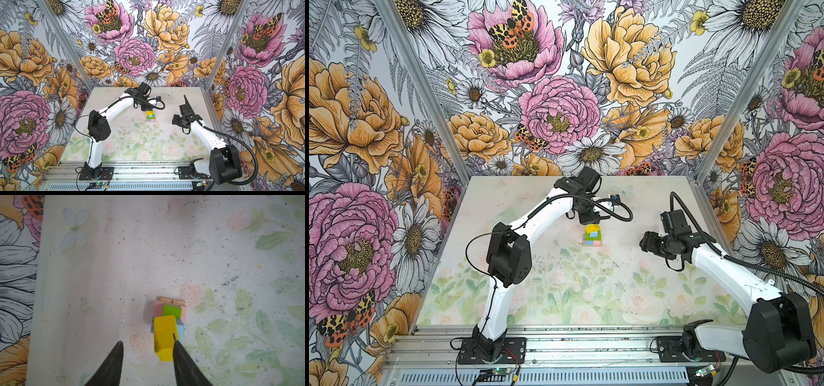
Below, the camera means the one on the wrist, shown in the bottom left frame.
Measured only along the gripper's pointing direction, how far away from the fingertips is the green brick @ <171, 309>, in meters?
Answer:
0.076 meters
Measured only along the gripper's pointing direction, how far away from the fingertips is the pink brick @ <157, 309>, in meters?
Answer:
0.104 meters
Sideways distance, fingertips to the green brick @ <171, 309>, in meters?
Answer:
right 0.038 meters
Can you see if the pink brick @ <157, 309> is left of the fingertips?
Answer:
no
